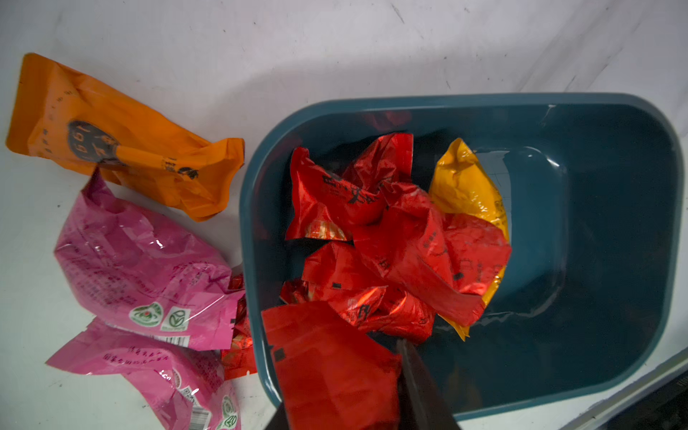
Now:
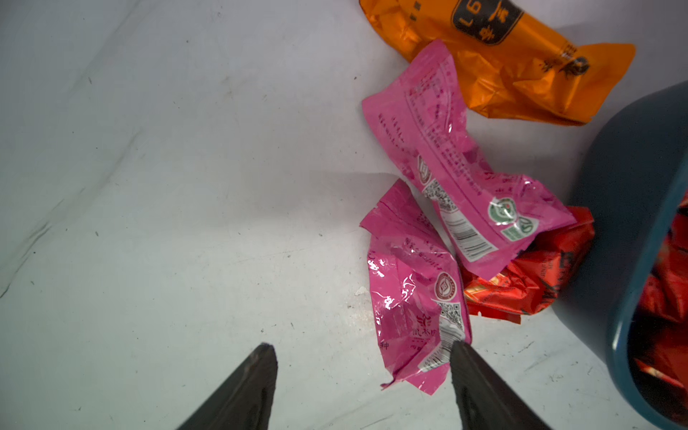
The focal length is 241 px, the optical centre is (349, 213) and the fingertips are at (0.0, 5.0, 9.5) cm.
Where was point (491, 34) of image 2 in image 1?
[110, 161]
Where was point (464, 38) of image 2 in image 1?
[101, 163]
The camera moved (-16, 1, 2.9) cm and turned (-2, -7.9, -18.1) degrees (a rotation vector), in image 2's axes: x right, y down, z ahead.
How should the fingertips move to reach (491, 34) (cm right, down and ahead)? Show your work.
Match in image 1: (110, 161)
Lens distortion: small
Without the rotation = (110, 161) rotated by (2, 7.9, 18.1) degrees = (191, 98)
Parallax in x = 191 − 491 = -300 px
Pixels from centre = 191 − 349 = -158 px
Depth = (focal length × move right − pixels from centre × move ahead) ÷ parallax = (241 × (-16) − (-158) × 2.9) ÷ (-300) = (-3856 − (-458.2)) ÷ (-300) = -3397.8 ÷ (-300) = 11.3 cm
Right of the camera ≈ 6.6 cm
Down from the camera ≈ -7.9 cm
From the fingertips = (right, down, depth) − fingertips = (6.6, -7.9, 11.3) − (0.0, 5.0, 9.5) = (6.6, -12.9, 1.8) cm
Would closing now pinch that exact spot? no
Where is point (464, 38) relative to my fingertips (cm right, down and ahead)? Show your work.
Match in image 1: (101, 163)
Lens distortion: small
Without the rotation = (101, 163) rotated by (2, 7.9, 18.1) degrees = (183, 98)
Parallax in x = 183 − 464 = -281 px
Pixels from centre = 183 − 349 = -166 px
Depth = (focal length × move right − pixels from centre × move ahead) ÷ parallax = (241 × (-16) − (-166) × 2.9) ÷ (-281) = (-3856 − (-481.4)) ÷ (-281) = -3374.6 ÷ (-281) = 12.0 cm
Right of the camera ≈ 5.7 cm
Down from the camera ≈ -8.2 cm
From the fingertips = (right, down, depth) − fingertips = (5.7, -8.2, 12.0) − (0.0, 5.0, 9.5) = (5.7, -13.2, 2.5) cm
Would closing now pinch that exact spot? no
